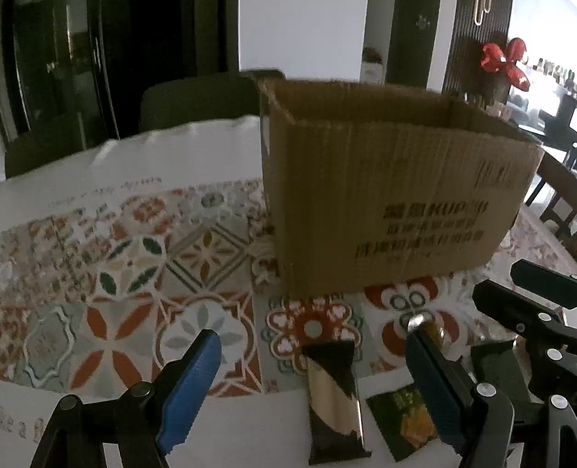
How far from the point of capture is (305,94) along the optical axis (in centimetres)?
25.3

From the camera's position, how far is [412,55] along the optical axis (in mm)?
2382

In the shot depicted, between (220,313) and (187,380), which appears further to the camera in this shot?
(220,313)

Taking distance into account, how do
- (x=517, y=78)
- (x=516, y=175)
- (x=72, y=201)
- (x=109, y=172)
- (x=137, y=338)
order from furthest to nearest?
1. (x=517, y=78)
2. (x=109, y=172)
3. (x=72, y=201)
4. (x=137, y=338)
5. (x=516, y=175)

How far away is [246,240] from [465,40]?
2.72m

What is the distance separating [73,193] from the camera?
0.41m

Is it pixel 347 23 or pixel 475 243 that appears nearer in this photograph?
pixel 475 243

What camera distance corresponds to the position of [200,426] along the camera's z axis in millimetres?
156

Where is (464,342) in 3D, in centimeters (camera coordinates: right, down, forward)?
(15.2, 9.2, 19.7)

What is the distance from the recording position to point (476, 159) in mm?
160

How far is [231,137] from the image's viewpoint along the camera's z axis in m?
0.52

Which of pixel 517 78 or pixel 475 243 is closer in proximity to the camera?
pixel 475 243

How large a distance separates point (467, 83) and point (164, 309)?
2868mm

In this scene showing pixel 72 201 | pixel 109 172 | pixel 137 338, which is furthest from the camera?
pixel 109 172

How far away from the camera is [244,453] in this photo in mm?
142

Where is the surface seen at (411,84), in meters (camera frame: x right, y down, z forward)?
(1.275, -1.652, 2.522)

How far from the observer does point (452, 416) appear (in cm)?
5.8

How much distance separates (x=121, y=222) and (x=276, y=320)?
25.5 centimetres

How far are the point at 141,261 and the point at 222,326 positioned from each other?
5.10 inches

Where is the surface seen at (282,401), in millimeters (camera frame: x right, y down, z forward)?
(-6, 116, 172)

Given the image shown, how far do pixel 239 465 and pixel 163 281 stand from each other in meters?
0.18

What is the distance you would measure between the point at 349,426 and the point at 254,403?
2.66 inches

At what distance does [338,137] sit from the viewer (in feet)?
0.47
